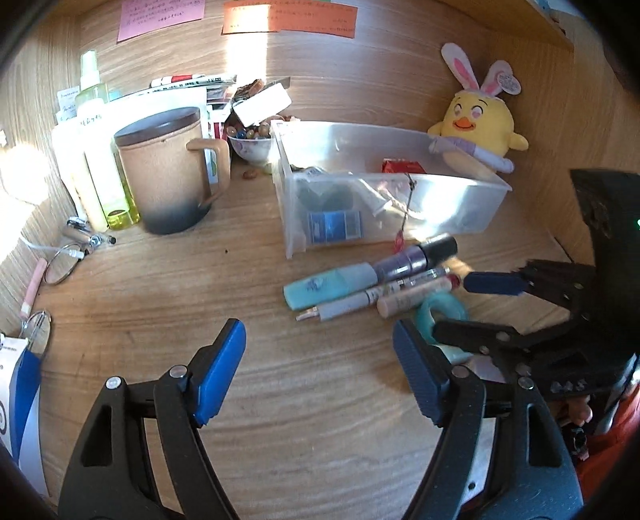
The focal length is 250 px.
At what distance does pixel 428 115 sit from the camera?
0.409 meters

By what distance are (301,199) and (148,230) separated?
0.181 meters

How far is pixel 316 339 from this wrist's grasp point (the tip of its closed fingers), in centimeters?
3.5

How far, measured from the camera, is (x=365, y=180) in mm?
172

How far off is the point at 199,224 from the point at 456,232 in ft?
0.939

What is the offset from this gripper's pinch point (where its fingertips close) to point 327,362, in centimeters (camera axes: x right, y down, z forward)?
(0.5, 3.2, 1.7)

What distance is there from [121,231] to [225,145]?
6.69 inches

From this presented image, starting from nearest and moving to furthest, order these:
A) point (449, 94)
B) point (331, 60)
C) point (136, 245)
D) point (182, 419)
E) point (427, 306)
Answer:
point (182, 419), point (427, 306), point (136, 245), point (331, 60), point (449, 94)

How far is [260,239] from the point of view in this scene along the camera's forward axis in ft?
0.739

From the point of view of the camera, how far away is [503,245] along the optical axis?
25.5 cm

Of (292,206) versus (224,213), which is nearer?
(292,206)

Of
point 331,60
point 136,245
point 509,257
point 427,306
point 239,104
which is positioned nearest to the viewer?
point 427,306

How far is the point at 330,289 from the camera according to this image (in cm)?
17.4

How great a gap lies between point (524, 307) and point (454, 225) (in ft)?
0.397

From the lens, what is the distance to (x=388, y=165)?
31.4 centimetres

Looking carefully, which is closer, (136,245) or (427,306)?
(427,306)

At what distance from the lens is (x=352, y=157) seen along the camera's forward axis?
1.050 feet

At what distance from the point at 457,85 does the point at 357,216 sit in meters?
0.445

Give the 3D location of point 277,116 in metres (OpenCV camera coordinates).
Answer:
(-0.062, -0.205, 0.310)

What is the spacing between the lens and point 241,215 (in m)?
0.251

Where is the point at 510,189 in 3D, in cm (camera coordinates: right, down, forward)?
(22.1, -8.0, 21.2)

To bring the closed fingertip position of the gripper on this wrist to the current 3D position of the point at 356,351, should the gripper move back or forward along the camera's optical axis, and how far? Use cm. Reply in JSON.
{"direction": "forward", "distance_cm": 2.4}

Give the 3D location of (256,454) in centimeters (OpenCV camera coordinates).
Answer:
(-3.5, 10.9, 10.1)

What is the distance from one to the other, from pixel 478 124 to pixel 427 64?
0.156 m

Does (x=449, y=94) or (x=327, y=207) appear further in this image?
(x=449, y=94)

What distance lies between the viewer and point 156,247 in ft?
0.678

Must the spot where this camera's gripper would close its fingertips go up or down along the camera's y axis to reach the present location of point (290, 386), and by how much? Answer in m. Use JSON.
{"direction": "down", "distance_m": 0.043}
